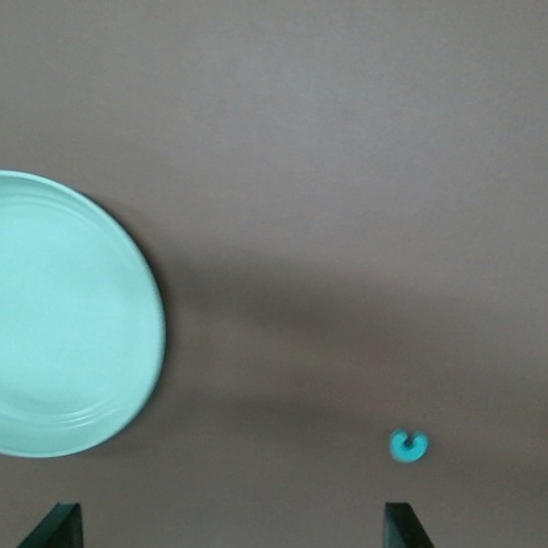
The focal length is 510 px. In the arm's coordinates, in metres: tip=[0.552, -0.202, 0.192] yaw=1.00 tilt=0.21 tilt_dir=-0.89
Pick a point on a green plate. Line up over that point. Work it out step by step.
Green plate: at (17, 314)
Going straight down, the gripper lands at: (270, 329)
Gap right in the image ~ -0.180 m
Gap up in the image ~ 0.012 m
Image right, in the arm's axes = (cos(yaw), sin(yaw)) = (cos(1.00), sin(1.00)) = (0.540, 0.841)
Image up, in the arm's axes = (-sin(yaw), cos(yaw)) = (-0.841, 0.540)
Move = gap right * image right + gap up * image up = -0.180 * (0.540, 0.841) + 0.012 * (-0.841, 0.540) = (-0.107, -0.145) m
Target = tip + move = (0.552, -0.202) + (-0.107, -0.145) = (0.445, -0.347) m
Distance to move = sqrt((-0.107)**2 + (-0.145)**2) = 0.180 m
Lined up already (within 0.02 m)? 0.180 >= 0.02, so no
